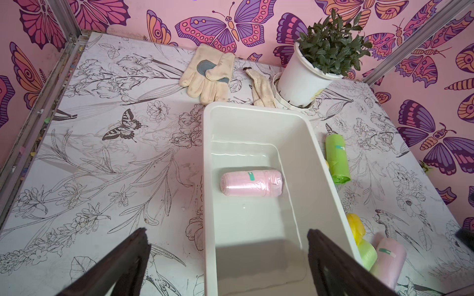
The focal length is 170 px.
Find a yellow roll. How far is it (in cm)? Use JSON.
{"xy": [354, 221], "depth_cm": 36.6}
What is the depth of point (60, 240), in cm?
26.4
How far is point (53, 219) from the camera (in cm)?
27.4
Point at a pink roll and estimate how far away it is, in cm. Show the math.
Location: (254, 183)
Edges: (220, 183), (282, 183)
Apparent span = 282 - 220 = 62 px
True span ≈ 13.7 cm
Distance = focal length × true span / apparent span = 170 × 13.7 / 62 = 37.6 cm
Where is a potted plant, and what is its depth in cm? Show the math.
Location: (328, 51)
Edges: (306, 34), (338, 79)
Apparent span = √((338 - 306)² + (79 - 34)²) = 55 px
True span ≈ 14.1 cm
Distance = focal length × true span / apparent span = 170 × 14.1 / 55 = 43.6 cm
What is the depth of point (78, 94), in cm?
38.0
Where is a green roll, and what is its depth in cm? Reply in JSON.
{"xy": [336, 156], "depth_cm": 45.0}
